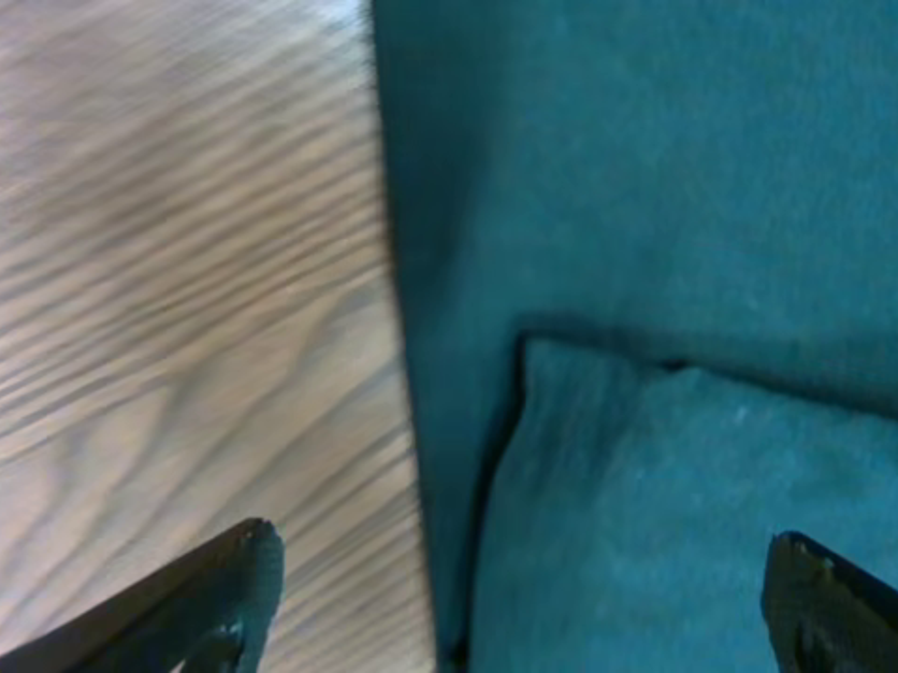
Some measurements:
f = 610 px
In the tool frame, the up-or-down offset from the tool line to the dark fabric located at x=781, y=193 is 0.036 meters up.
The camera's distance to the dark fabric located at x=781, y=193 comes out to 0.158 meters.
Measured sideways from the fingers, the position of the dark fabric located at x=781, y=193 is 0.067 meters to the right.
